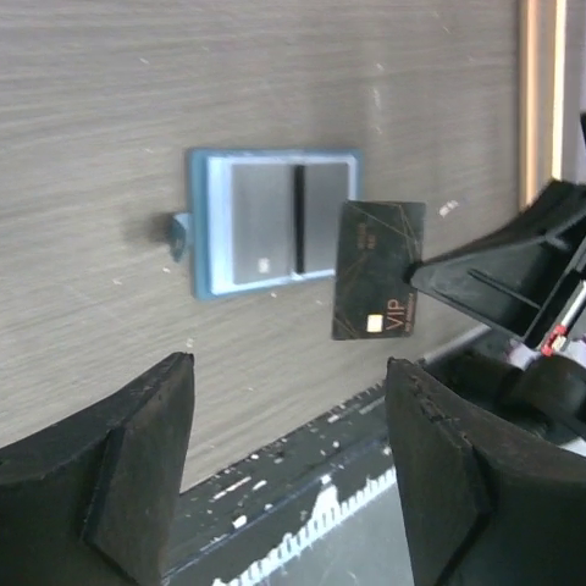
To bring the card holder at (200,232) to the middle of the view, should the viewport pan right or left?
left
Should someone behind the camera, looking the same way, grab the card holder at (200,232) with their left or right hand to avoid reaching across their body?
left
